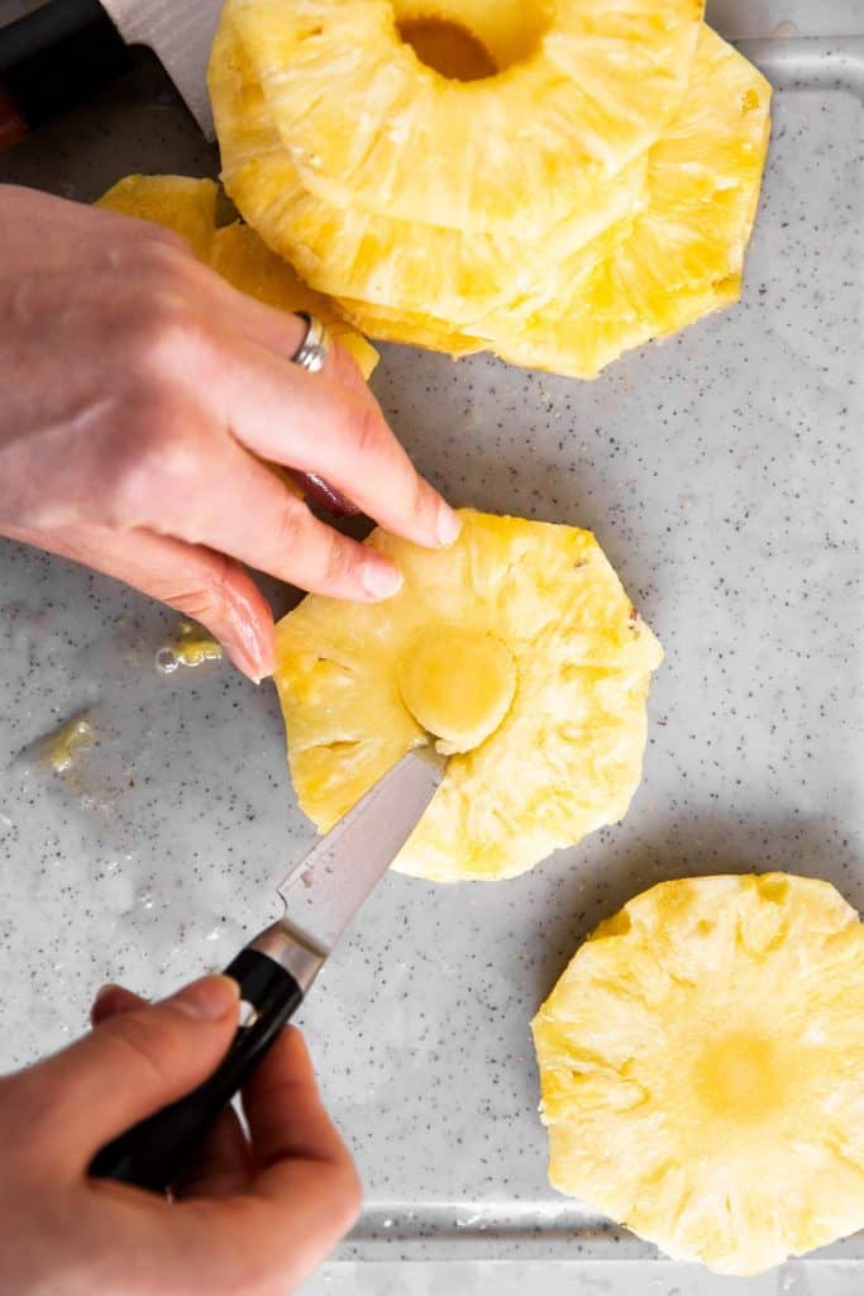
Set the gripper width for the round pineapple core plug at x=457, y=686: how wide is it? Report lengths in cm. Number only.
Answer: 3.2
